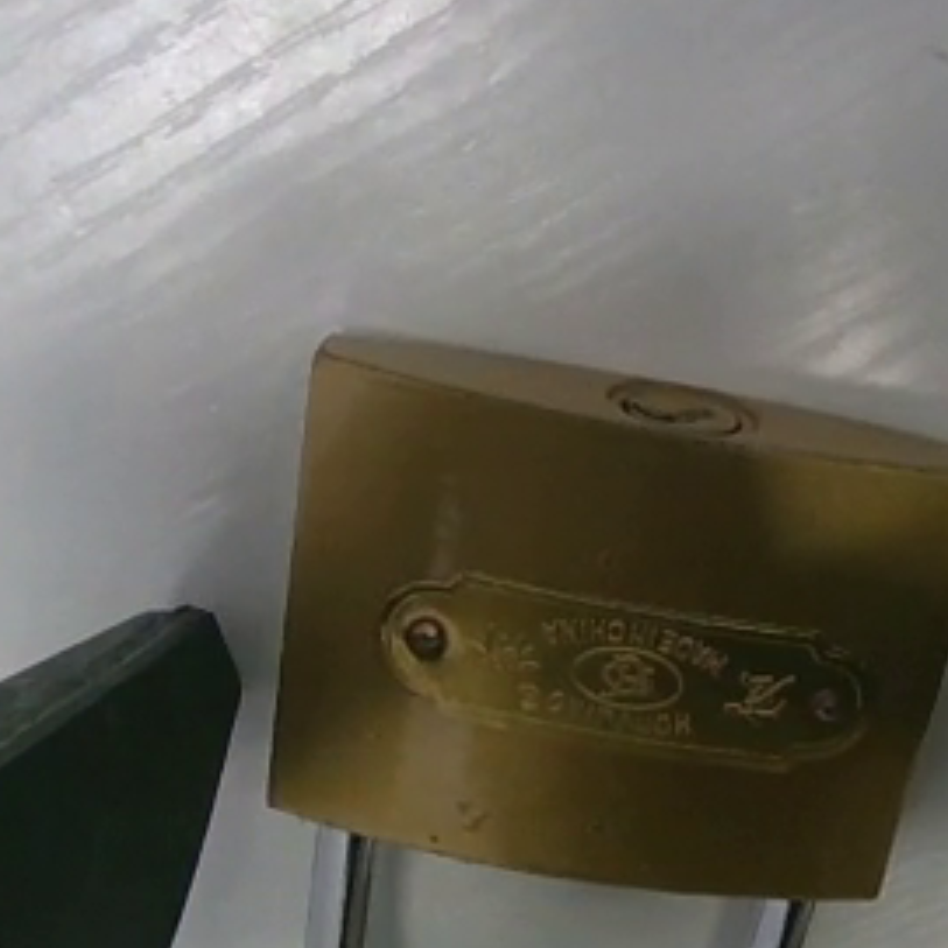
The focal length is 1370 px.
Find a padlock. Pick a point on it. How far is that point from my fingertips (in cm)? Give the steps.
Where the fingertips would meet: pixel (620, 634), depth ≈ 15.0 cm
Padlock: pixel (620, 627), depth ≈ 13.3 cm
Forward = object depth - fingertip depth = 13.3 - 15.0 = -1.7 cm
Right of the fingertips ≈ 0.1 cm
Down from the fingertips ≈ -0.2 cm
Distance = sqrt(forward^2 + right^2 + down^2) = sqrt((-1.7)^2 + 0.1^2 + (-0.2)^2) = 1.7 cm
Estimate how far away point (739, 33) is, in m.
0.130
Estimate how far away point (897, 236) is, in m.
0.137
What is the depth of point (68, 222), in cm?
13.5
